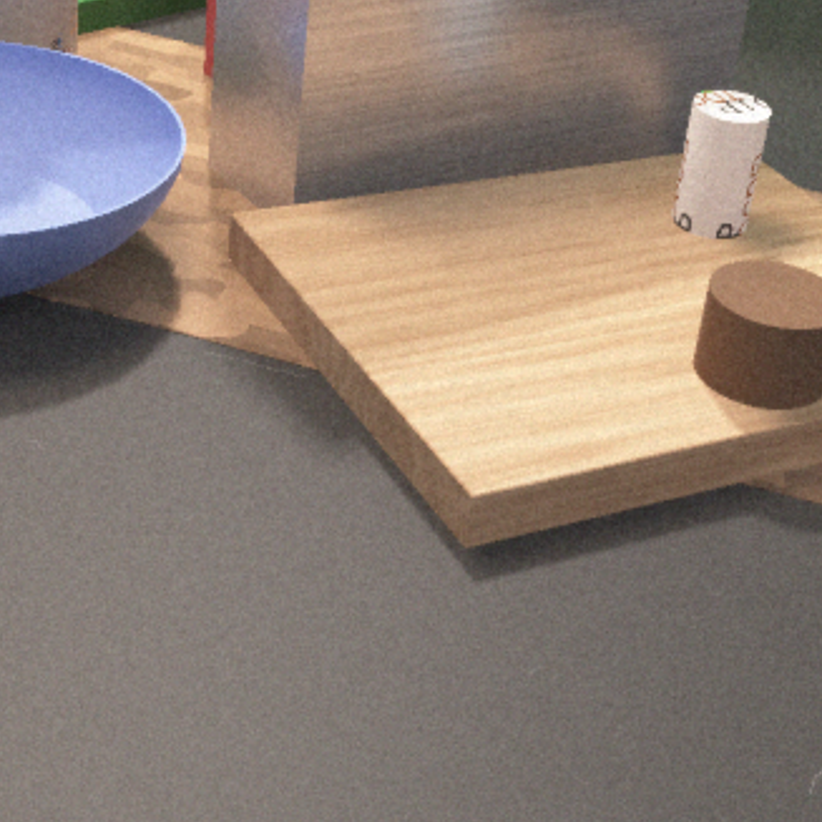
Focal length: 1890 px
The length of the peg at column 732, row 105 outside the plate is 0.04 metres.
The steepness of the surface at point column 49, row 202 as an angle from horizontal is 0 degrees.
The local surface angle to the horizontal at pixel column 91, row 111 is 57 degrees.
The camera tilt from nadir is 57 degrees.
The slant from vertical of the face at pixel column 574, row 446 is 90 degrees.
